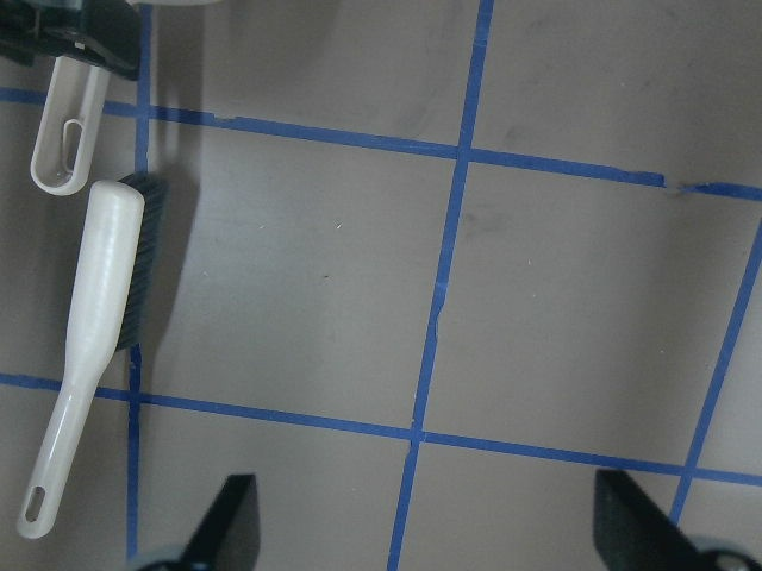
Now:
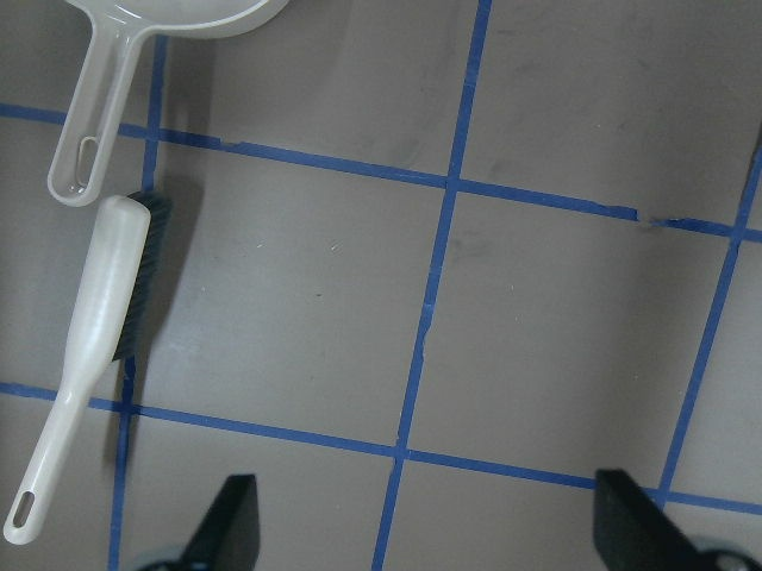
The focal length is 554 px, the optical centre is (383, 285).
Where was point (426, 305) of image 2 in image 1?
[439, 283]
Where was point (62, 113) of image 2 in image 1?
[42, 93]
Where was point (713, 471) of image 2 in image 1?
[744, 447]
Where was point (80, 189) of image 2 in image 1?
[67, 176]
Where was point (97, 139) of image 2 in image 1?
[80, 121]
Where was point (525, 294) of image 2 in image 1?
[544, 269]
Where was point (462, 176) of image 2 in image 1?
[474, 145]
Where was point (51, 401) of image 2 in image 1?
[57, 392]
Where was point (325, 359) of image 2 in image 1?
[335, 343]
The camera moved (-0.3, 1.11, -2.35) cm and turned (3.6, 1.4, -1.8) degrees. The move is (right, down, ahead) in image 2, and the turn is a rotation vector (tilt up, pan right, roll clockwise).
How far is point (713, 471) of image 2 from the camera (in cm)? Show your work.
In image 1: (744, 447)
Lens distortion: small
Corrected for the turn = (744, 447) rotated by (-3.6, -1.4, 1.8) degrees = (727, 494)
Shift in y = 494 - 471 = 23 px
Pixels from centre = 494 - 285 = 209 px
Depth = (focal length · move down - pixels from centre · move ahead) / shift = (554 · 1.11 - 209 · (-2.35)) / 23 = (614.94 - (-491.15)) / 23 = 1106.09 / 23 = 48.1 cm
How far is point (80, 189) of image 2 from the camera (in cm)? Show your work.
In image 1: (67, 176)
Lens distortion: small
Corrected for the turn = (67, 176) rotated by (-3.6, -1.4, 1.8) degrees = (55, 200)
Shift in x = 55 - 80 = -25 px
Pixels from centre = 55 - 383 = -328 px
Depth = (focal length · move right - pixels from centre · move ahead) / shift = (554 · (-0.3) - (-328) · (-2.35)) / (-25) = (-166.2 - 770.8) / (-25) = -937 / (-25) = 37.5 cm
